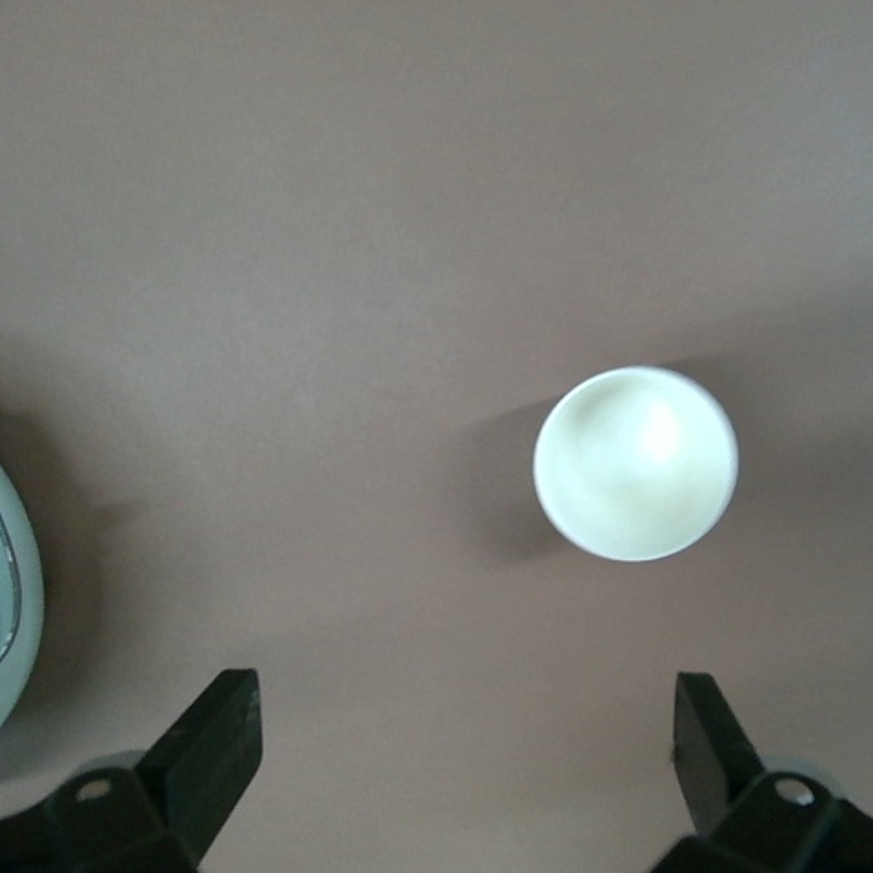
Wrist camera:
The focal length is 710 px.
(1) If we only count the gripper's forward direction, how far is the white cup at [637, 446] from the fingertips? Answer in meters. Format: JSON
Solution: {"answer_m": 0.19}
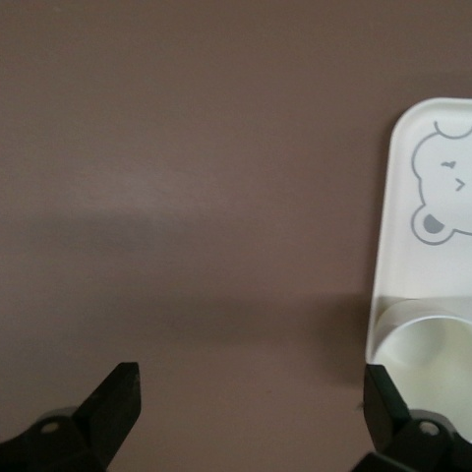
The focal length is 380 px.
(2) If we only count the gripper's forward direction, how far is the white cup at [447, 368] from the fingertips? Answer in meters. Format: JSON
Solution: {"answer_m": 0.11}
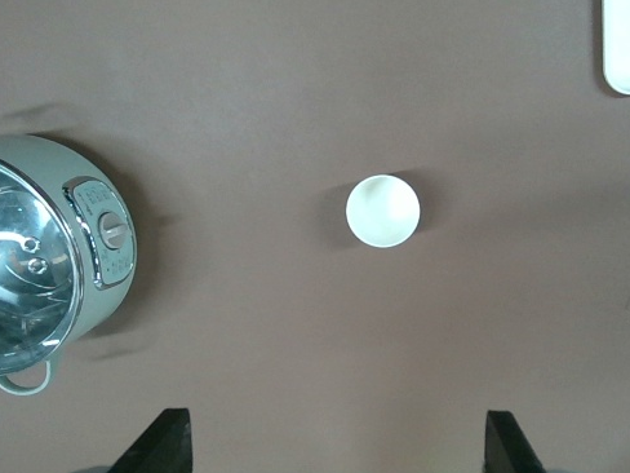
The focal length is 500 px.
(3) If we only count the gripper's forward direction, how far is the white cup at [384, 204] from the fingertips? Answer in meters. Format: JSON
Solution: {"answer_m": 0.43}
